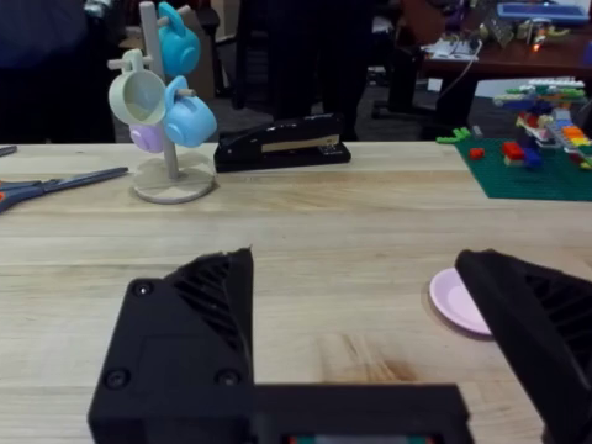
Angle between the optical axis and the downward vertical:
54 deg
